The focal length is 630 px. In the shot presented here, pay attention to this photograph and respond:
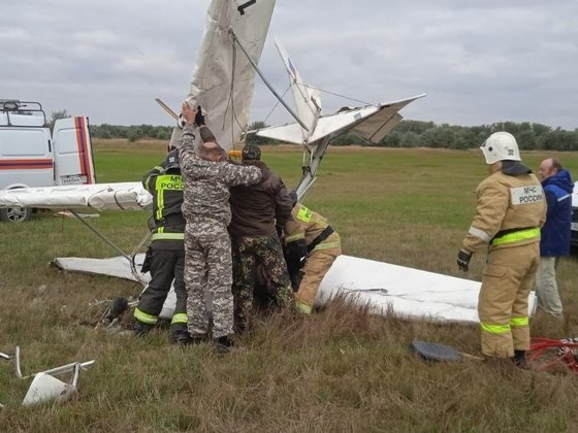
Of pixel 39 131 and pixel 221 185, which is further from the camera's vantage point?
pixel 39 131

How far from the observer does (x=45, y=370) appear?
4.70 meters

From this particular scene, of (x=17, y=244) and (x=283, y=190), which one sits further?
(x=17, y=244)

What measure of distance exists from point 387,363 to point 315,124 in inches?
133

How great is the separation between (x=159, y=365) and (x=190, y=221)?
1.29m

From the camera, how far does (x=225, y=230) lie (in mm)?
5472

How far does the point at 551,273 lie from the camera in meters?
6.57

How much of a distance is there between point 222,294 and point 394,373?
5.26 feet

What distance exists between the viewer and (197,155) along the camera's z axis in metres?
5.54

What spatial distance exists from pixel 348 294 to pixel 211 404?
2.55 meters

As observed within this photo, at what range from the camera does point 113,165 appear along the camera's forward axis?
39130 mm

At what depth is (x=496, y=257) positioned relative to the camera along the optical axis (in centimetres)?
487

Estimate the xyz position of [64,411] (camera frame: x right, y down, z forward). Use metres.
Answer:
(-1.41, 1.23, 3.95)

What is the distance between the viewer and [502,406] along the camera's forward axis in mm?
4137

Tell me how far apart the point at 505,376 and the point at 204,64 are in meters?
3.86

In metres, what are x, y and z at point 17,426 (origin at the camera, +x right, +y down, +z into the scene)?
(-1.65, 1.28, 3.81)

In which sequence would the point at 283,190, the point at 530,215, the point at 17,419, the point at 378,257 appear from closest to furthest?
1. the point at 17,419
2. the point at 530,215
3. the point at 283,190
4. the point at 378,257

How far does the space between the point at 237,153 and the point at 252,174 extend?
946mm

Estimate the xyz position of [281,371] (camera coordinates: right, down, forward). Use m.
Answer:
(-0.06, 1.16, 4.70)

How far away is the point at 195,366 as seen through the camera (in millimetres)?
4795

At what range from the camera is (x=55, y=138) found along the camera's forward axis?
51.0ft

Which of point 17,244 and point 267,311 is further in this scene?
point 17,244

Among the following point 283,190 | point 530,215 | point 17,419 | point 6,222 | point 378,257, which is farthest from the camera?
point 6,222
